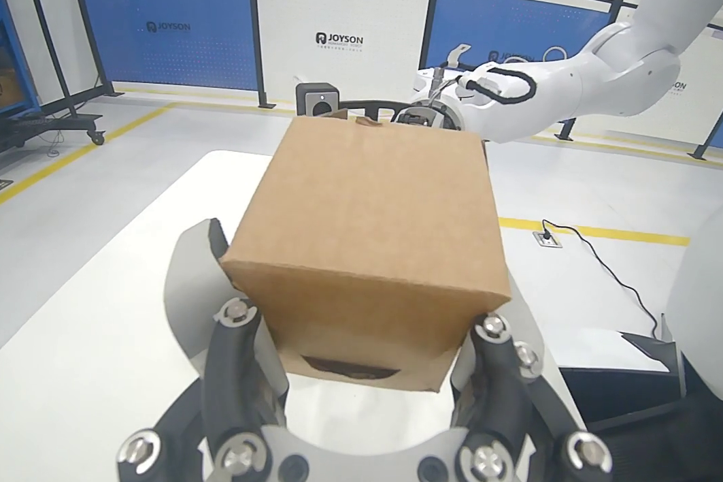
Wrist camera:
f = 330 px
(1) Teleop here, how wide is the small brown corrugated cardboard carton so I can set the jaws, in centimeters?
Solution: 7.6
